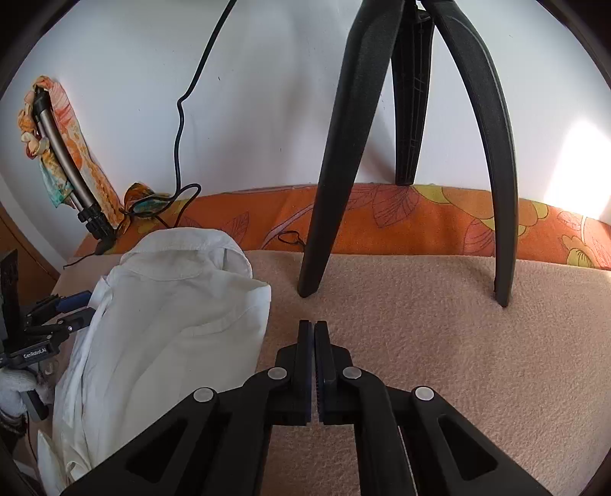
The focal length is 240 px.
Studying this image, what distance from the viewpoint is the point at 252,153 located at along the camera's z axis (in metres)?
0.21

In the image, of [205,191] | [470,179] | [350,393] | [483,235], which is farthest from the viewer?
[205,191]

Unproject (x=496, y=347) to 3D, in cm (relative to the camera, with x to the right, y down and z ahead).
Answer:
(8.9, 3.9, 8.0)

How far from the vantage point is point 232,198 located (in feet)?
0.70

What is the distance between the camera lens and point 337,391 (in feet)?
0.21

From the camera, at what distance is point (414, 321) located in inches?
3.79

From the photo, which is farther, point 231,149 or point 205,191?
point 205,191

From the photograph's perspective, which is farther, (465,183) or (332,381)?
(465,183)

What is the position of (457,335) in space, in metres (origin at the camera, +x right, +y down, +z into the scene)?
(0.066, 0.032, 0.087)

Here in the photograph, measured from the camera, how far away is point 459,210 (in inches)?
5.44

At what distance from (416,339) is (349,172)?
0.252 ft

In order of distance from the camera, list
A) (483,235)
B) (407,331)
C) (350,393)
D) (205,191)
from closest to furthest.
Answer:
(350,393), (407,331), (483,235), (205,191)

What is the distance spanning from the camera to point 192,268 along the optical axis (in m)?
0.15

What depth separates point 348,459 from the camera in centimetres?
6.9

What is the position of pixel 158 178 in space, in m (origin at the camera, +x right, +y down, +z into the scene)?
(-0.204, -0.117, 0.251)

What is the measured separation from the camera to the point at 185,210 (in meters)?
0.23

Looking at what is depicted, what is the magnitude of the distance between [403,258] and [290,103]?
0.15 m

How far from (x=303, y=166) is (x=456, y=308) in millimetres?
180

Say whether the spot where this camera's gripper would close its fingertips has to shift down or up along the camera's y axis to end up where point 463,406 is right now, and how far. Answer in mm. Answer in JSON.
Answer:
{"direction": "down", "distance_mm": 24}

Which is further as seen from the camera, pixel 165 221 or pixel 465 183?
pixel 165 221

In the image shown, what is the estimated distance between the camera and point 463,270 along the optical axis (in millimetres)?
104

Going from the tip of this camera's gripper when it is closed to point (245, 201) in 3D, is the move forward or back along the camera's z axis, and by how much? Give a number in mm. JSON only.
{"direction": "forward", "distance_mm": 74}

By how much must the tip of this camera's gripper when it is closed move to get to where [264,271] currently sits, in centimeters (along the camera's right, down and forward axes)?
(-3.1, -3.2, 2.2)

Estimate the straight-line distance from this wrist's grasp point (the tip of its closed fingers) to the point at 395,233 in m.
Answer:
0.08

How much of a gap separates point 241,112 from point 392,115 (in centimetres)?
13.0

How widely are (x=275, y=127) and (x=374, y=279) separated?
0.520ft

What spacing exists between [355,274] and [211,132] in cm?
19.7
